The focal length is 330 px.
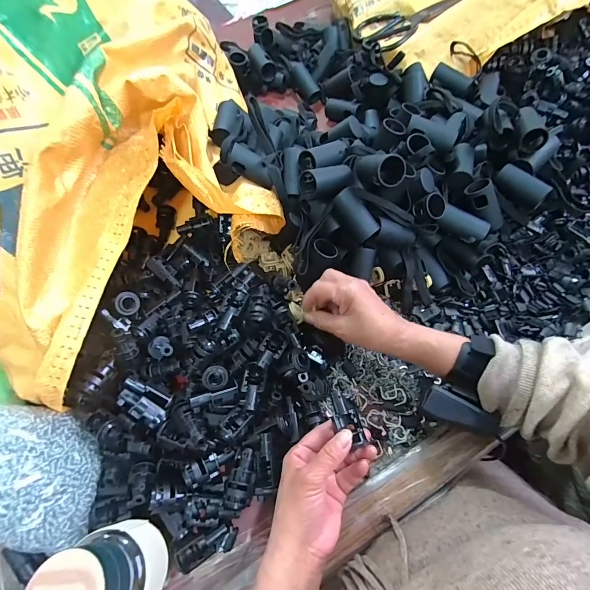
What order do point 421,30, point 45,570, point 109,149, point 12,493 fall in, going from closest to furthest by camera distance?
1. point 45,570
2. point 12,493
3. point 109,149
4. point 421,30

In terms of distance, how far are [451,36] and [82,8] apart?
55.6 cm

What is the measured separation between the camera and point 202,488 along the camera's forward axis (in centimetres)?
33.3

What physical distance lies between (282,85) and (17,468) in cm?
66.3

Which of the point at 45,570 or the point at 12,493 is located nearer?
the point at 45,570

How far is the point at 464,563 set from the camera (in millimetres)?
193

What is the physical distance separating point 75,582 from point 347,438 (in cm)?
22.6

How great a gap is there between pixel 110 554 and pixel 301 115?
0.598 m

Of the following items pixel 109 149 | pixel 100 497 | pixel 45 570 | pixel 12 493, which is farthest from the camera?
pixel 109 149

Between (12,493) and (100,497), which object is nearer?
(12,493)

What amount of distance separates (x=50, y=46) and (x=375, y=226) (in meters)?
0.510

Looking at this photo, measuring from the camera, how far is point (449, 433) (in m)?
0.350

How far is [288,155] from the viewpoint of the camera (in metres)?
0.418

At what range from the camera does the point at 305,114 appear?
0.550 meters

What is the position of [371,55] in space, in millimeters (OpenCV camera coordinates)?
(133, -406, 569)

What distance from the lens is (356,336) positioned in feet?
1.087

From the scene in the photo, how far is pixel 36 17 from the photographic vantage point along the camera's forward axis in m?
0.469

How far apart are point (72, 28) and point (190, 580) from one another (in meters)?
0.704

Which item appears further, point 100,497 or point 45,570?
point 100,497

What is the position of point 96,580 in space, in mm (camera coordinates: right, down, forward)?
(-143, 207, 233)

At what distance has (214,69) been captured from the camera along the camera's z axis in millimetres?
534

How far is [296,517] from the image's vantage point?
255 mm

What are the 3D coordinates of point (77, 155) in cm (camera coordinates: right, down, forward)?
(-20.7, -13.2, 32.6)
